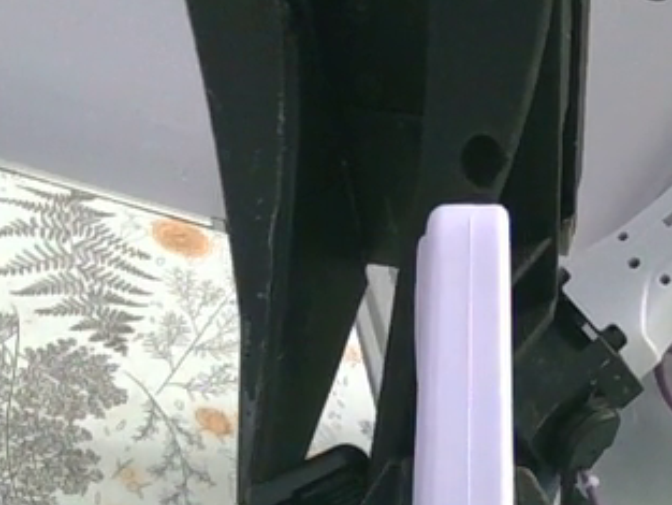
Q1. Compute the depth of the phone located at (462,379) in camera coordinates. Tell me briefly.
A1. The distance from the camera to the phone located at (462,379) is 11.1 cm.

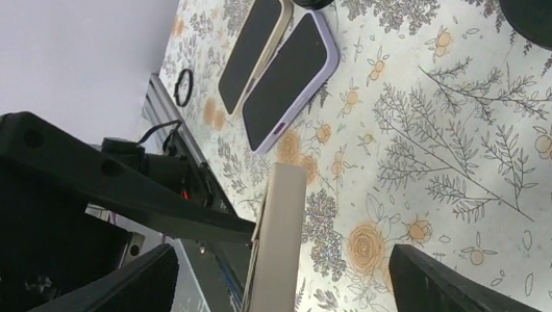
Q2. Compute the depth of pixel (166,106) in camera coordinates. Tell me briefly.
A2. The distance from the camera to pixel (166,106) is 79.9 cm.

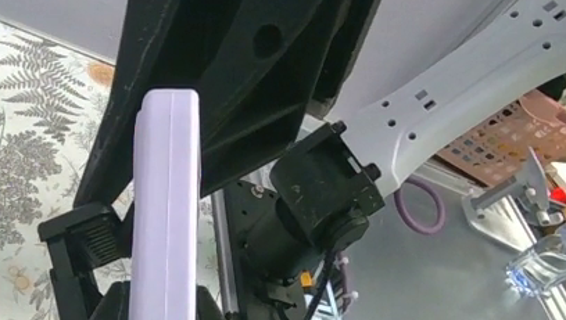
Q3. Compute the depth of pixel (115,225) in camera coordinates. Tell me briefly.
A3. The distance from the camera to pixel (115,225) is 18.0 cm.

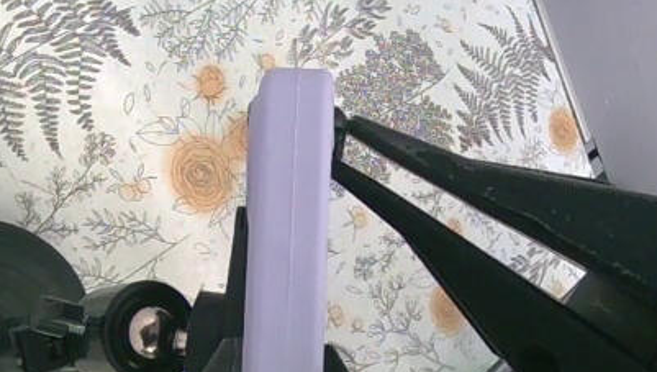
Q4. Compute the depth of pixel (533,118) in camera coordinates. Tell me briefly.
A4. The distance from the camera to pixel (533,118) is 62.0 cm.

